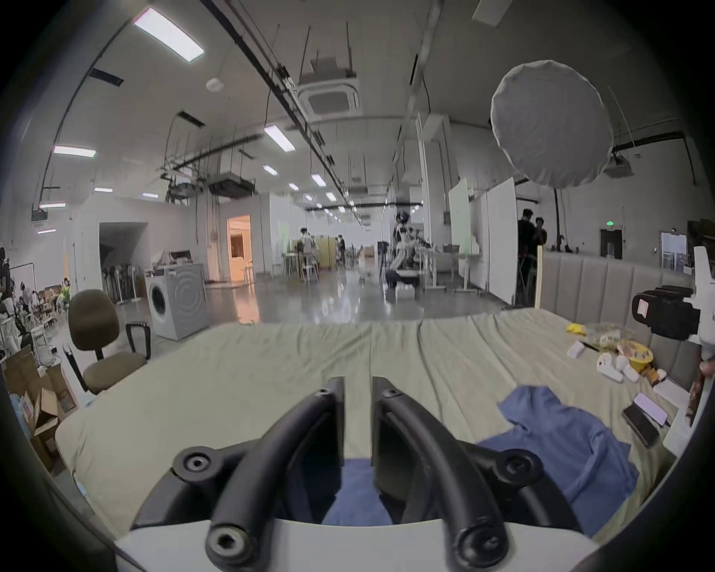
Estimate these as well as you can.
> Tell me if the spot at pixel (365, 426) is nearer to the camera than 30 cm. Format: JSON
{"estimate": false}
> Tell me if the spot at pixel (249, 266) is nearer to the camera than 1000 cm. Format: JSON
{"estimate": true}
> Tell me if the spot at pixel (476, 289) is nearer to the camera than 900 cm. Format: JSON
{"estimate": true}
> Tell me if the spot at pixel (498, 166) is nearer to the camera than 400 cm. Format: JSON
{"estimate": false}
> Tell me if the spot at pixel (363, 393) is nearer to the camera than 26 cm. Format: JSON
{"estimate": false}
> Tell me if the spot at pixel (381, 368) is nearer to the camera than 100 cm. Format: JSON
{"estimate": true}
